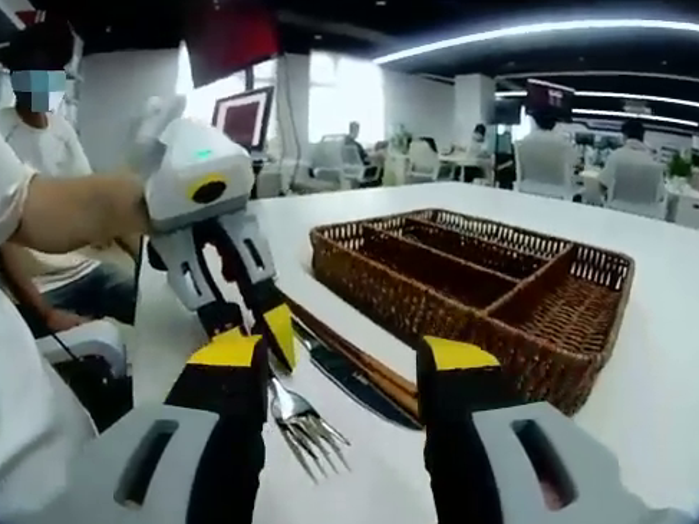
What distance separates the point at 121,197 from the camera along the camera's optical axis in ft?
0.605

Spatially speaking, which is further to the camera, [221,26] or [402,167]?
[402,167]

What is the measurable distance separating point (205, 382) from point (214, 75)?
3.636 feet

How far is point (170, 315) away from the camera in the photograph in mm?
266

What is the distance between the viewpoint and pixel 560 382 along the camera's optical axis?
0.461ft

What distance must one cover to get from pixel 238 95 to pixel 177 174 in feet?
3.173

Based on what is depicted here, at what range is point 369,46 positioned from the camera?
3.666 metres

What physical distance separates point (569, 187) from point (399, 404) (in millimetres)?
2113

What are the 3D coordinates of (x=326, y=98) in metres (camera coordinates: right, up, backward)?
(-0.316, 2.316, -3.872)

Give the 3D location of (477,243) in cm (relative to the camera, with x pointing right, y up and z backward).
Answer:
(16.0, 1.9, -35.9)

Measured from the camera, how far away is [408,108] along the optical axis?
459.2 centimetres

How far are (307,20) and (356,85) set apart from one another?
134.1cm

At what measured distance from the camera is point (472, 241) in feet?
1.192

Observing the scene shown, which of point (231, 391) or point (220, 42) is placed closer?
point (231, 391)

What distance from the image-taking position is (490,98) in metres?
4.360

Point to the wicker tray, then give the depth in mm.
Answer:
(478, 279), 275 mm

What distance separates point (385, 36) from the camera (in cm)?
334.3

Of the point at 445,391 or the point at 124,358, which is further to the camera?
the point at 124,358

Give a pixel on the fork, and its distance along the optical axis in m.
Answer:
(306,434), 0.159 m
